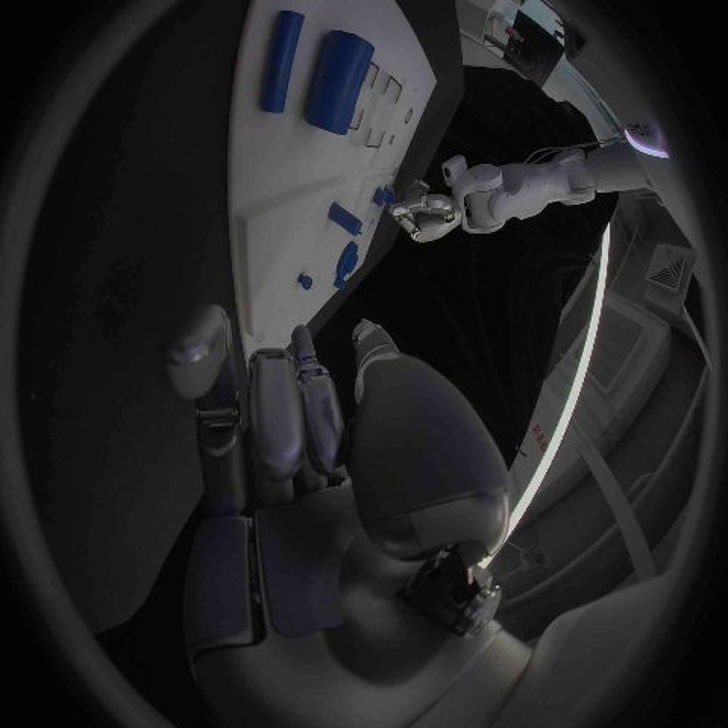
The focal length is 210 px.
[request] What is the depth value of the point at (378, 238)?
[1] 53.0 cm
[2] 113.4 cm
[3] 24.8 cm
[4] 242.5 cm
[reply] 1
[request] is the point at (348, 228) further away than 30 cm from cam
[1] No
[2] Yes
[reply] 1
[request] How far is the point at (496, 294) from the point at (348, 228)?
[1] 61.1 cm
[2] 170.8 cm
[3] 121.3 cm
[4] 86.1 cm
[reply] 4
